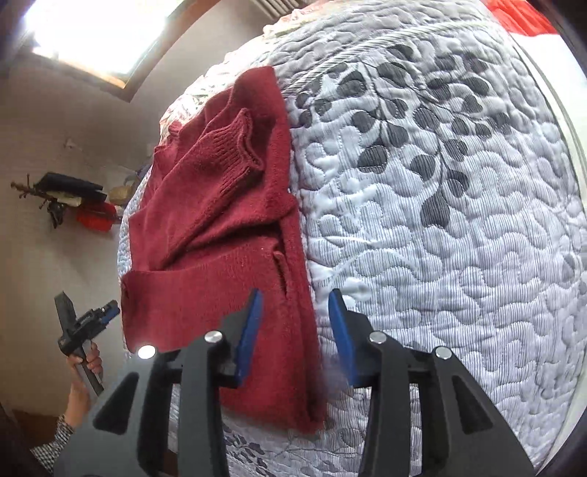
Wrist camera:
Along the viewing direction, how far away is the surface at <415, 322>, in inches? 5.5 in.
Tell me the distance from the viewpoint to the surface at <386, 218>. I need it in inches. 6.1 in.
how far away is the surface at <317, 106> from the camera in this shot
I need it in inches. 6.8 in.
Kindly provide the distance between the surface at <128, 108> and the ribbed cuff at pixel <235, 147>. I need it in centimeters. 217.1 cm.
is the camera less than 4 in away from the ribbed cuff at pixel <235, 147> No.
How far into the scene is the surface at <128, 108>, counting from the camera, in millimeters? 1366 mm.
